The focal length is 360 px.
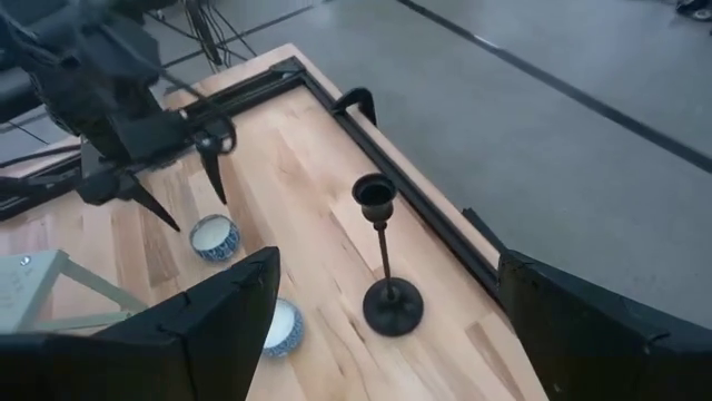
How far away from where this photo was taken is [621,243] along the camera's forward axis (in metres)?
1.273

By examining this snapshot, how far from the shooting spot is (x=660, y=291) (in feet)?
3.792

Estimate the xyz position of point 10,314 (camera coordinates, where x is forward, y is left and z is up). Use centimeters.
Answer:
(30.4, 29.4, -9.6)

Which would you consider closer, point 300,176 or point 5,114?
point 300,176

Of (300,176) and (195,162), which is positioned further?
(195,162)

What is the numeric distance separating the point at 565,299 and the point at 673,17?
283.3cm

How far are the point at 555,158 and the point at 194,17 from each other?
1537 mm

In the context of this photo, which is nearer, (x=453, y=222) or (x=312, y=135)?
(x=453, y=222)

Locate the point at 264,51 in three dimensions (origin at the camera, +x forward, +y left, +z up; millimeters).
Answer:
(2472, 640, 1031)

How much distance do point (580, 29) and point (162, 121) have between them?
8.099 ft

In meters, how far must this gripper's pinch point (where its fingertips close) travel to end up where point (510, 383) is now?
0.315

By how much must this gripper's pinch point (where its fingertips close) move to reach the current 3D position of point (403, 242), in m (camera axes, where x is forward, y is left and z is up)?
(0.351, -0.048, -0.033)

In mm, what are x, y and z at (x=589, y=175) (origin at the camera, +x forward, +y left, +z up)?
(1468, -953, 108)

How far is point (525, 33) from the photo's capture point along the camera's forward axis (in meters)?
2.155

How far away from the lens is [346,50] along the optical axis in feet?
7.654

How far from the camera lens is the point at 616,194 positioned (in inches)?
54.91

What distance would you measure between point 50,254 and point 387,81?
1932mm

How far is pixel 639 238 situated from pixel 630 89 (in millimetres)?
884

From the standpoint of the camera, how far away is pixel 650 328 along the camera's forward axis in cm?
6.1

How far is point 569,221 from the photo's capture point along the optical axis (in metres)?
1.356

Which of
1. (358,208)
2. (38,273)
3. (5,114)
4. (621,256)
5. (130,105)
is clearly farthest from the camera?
(621,256)

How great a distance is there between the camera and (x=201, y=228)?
0.484m

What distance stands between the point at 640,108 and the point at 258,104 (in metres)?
1.796

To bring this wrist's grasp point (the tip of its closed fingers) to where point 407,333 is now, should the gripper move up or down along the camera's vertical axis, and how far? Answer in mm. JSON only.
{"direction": "down", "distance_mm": 124}

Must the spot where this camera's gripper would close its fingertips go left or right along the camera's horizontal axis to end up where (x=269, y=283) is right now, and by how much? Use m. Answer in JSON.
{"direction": "left", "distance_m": 0.034}

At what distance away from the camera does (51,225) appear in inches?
22.93

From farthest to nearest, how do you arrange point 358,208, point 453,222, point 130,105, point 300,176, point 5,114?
1. point 5,114
2. point 300,176
3. point 358,208
4. point 453,222
5. point 130,105
